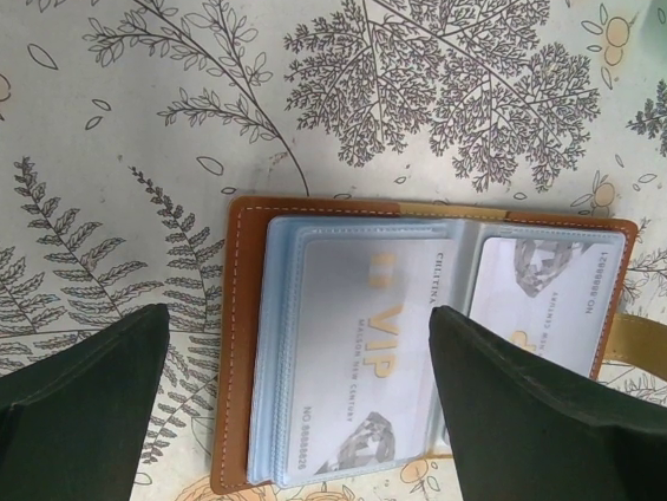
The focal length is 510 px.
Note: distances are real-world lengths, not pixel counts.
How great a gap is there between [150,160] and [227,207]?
0.086 feet

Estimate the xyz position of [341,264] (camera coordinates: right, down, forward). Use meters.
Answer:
(0.002, 0.004, 0.158)

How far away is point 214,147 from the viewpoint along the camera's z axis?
148mm

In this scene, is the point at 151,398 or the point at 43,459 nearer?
the point at 43,459

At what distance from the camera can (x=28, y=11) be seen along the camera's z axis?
123mm

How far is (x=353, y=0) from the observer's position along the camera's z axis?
151 mm

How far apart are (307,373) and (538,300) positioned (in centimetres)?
9.0

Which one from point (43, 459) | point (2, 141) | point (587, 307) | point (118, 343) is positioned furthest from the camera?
point (587, 307)

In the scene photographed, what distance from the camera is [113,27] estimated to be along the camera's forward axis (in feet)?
0.429

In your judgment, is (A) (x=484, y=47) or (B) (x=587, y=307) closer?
(A) (x=484, y=47)

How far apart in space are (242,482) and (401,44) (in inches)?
6.08

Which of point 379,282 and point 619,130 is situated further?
point 619,130

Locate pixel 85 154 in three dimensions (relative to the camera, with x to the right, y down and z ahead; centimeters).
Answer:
(-6.9, -2.7, 13.6)

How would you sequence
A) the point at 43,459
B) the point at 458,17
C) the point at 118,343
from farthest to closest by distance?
the point at 458,17, the point at 118,343, the point at 43,459

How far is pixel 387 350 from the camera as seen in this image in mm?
174

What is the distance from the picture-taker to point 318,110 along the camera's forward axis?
15.6 centimetres

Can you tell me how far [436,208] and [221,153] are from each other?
0.246 feet

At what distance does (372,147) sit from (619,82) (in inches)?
4.00

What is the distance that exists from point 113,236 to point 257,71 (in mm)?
64

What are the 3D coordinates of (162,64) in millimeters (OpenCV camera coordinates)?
(-47, -51, 137)

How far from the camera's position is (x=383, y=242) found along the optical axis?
0.530ft

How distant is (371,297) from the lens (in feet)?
0.542

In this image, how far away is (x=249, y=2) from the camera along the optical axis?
141mm
